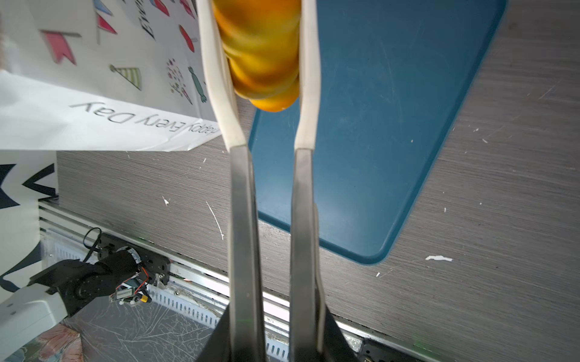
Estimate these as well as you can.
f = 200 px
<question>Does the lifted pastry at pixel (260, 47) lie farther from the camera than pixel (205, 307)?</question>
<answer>no</answer>
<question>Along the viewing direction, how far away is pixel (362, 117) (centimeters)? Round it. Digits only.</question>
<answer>30</answer>
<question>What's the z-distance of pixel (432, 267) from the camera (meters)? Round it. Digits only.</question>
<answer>0.31</answer>
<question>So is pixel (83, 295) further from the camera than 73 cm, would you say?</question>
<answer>no</answer>
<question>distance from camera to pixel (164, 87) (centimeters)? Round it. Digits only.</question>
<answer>20</answer>
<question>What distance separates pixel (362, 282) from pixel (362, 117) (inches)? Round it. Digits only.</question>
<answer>10</answer>
